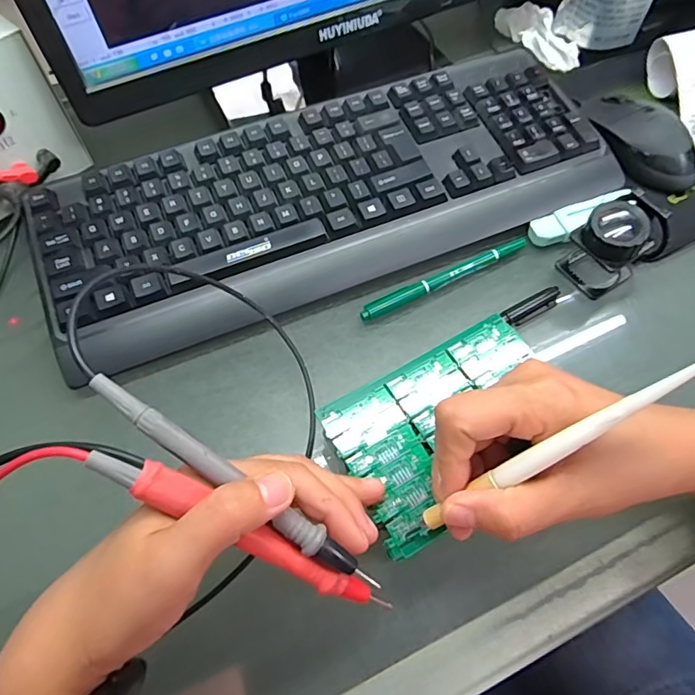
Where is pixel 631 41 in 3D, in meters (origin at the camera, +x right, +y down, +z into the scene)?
(0.274, -0.295, 0.492)

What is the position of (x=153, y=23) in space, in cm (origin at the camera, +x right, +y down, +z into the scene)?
(-23.9, -39.9, 62.8)

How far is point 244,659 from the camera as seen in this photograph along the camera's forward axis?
27.5 centimetres

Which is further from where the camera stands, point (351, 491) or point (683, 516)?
point (683, 516)

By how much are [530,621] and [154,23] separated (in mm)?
735

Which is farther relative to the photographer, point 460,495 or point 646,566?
point 646,566

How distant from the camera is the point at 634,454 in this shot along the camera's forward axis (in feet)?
0.721

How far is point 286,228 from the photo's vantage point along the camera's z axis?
1.186 feet

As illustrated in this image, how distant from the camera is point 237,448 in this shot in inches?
12.55

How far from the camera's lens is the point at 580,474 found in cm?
21.7

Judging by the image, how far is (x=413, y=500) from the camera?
0.861ft

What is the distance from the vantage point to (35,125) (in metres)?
0.376

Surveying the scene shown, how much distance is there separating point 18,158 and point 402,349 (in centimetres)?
31.7

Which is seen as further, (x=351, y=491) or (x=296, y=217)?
(x=296, y=217)

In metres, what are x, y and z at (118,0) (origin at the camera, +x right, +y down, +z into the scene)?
(-0.269, -0.407, 0.598)

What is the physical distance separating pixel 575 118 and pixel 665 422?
29.6 centimetres

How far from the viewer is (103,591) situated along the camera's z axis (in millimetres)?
185

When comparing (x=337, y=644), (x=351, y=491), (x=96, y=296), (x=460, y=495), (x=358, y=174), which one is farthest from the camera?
(x=358, y=174)

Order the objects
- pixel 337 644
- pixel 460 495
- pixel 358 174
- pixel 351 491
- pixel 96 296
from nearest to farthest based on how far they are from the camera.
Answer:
pixel 460 495
pixel 351 491
pixel 337 644
pixel 96 296
pixel 358 174

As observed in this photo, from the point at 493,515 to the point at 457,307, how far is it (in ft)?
0.609

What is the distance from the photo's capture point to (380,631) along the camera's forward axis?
0.895 ft

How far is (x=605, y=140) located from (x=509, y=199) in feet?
0.345

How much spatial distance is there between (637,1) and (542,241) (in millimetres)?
266
